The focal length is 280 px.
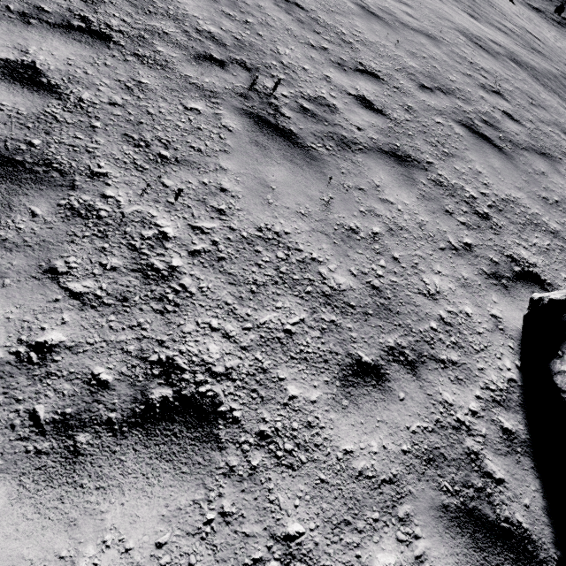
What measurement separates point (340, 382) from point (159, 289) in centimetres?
147

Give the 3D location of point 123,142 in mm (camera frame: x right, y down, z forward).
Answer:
(-1441, -1265, 2555)

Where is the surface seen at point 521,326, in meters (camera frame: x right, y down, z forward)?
(2.52, 0.46, 2.99)

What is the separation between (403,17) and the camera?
7195mm

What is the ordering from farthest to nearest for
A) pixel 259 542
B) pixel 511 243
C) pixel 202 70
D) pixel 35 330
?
pixel 511 243 > pixel 202 70 > pixel 35 330 > pixel 259 542

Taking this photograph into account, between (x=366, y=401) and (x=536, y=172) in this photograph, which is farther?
(x=536, y=172)

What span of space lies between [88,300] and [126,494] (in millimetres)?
1142

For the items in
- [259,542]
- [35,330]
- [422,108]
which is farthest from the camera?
[422,108]

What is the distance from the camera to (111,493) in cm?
142

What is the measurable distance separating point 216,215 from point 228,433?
5.64 ft

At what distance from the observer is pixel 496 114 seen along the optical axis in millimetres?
5863

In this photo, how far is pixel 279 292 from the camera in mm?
2322

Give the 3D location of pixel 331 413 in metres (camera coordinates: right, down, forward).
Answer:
(0.33, 0.90, 1.96)

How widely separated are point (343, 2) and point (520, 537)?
29.8 feet

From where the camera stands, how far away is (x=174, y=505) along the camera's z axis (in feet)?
4.83

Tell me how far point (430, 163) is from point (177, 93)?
344 centimetres

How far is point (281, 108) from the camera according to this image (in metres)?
3.59

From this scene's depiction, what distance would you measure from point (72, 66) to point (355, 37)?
511cm

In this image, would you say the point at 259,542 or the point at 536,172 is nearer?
the point at 259,542

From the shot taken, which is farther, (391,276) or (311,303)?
(391,276)

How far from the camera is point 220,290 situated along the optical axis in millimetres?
2164

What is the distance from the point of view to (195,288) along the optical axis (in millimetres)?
2105

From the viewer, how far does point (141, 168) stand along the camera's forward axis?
2.48m
